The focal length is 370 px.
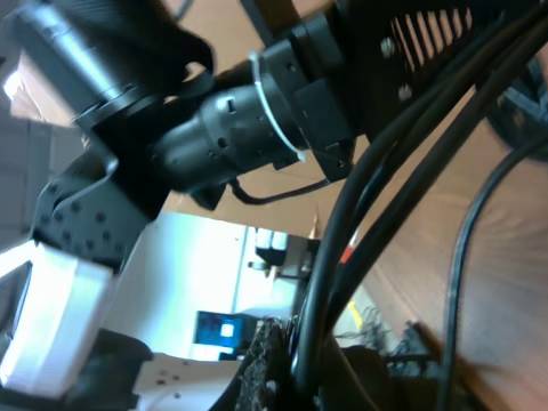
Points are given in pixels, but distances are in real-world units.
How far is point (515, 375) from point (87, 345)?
1.268ft

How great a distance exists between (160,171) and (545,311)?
0.35 meters

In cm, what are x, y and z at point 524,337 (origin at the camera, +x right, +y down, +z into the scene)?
(24.2, 12.8, 33.6)

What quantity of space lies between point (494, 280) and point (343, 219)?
0.39m

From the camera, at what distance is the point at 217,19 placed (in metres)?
0.79

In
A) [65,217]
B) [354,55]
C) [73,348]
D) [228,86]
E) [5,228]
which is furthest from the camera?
[5,228]

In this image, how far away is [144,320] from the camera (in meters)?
3.77

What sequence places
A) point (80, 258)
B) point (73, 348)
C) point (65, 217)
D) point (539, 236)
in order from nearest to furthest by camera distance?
point (65, 217), point (80, 258), point (73, 348), point (539, 236)

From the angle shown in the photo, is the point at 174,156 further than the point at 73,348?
No

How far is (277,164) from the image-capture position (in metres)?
0.20

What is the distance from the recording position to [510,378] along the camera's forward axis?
346mm

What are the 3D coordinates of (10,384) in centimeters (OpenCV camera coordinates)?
(-21.4, 14.6, 32.1)

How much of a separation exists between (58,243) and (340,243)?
0.21m

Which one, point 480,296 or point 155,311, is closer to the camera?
point 480,296

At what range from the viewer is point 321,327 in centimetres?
7.7

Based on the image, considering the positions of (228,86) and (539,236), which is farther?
(539,236)

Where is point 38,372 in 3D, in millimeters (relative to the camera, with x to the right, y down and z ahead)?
(-188, 134, 312)

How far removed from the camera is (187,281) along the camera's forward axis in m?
3.67

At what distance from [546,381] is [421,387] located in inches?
5.12

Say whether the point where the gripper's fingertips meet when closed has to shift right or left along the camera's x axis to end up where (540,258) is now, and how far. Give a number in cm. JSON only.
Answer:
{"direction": "right", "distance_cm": 24.8}

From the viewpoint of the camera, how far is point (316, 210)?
0.92 meters

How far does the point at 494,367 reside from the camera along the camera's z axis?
0.37 metres

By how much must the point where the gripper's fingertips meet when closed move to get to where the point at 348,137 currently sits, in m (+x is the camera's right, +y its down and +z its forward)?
(0.022, -0.062, 0.053)

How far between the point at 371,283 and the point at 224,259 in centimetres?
294.8

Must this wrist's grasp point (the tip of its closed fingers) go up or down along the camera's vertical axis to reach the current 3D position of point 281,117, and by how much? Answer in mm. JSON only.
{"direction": "up", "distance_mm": 75}

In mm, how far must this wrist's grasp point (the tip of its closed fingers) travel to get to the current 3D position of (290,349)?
19

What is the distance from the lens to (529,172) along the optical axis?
0.36 meters
